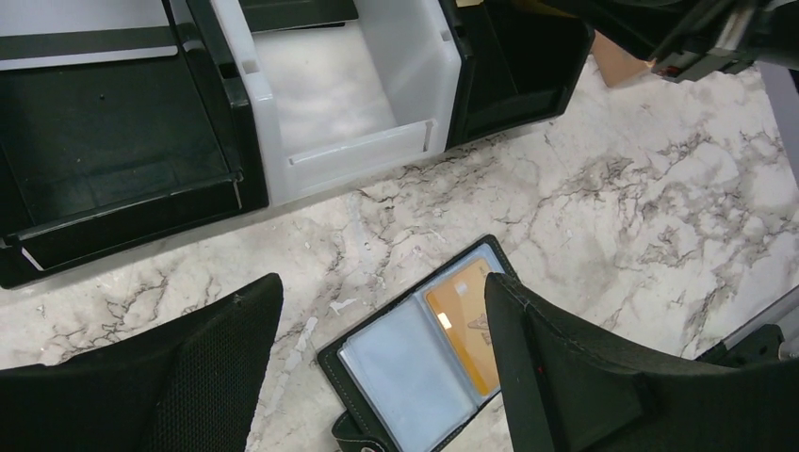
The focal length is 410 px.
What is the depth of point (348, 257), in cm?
27.3
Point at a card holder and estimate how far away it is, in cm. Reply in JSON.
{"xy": [423, 329], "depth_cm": 27.7}
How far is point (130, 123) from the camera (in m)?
0.229
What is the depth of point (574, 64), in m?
0.296
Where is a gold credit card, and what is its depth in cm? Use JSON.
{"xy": [456, 298], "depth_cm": 29.0}
